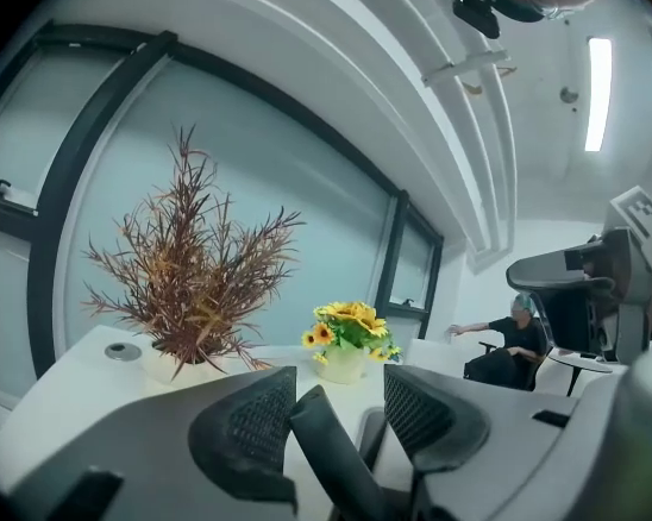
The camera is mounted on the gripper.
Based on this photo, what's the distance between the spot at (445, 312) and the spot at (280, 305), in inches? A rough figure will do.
64in
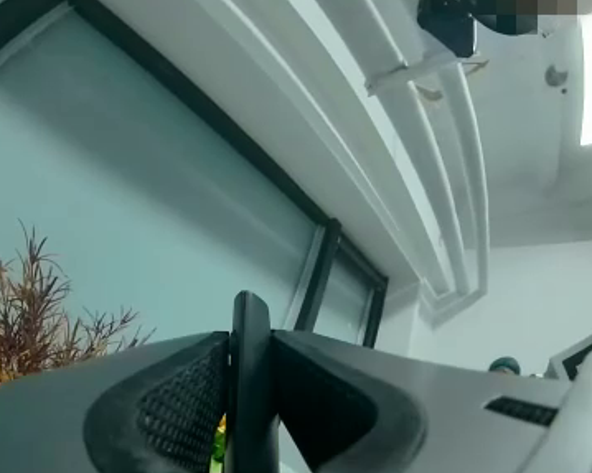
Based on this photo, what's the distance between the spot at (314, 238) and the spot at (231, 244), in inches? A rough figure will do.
22in
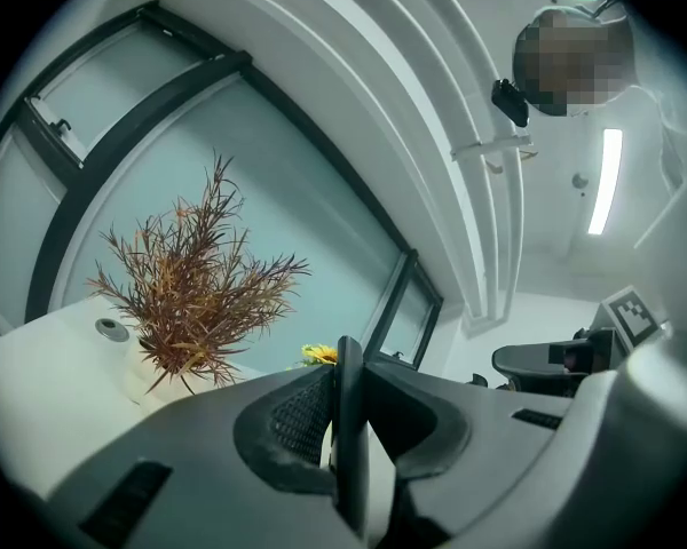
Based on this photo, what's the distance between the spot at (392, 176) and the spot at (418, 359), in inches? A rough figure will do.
67in
